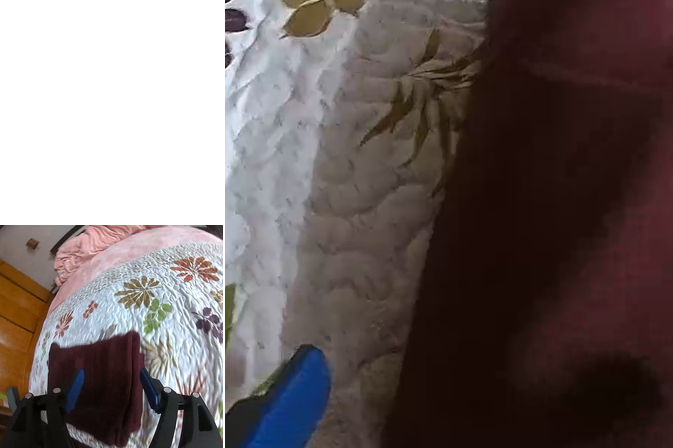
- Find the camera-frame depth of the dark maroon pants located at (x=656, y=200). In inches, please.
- approx. 4.9 inches
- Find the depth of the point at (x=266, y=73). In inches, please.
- approx. 7.1 inches
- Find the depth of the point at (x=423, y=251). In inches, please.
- approx. 6.8 inches
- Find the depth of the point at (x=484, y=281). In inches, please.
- approx. 4.8 inches
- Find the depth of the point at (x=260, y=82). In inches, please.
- approx. 7.0 inches
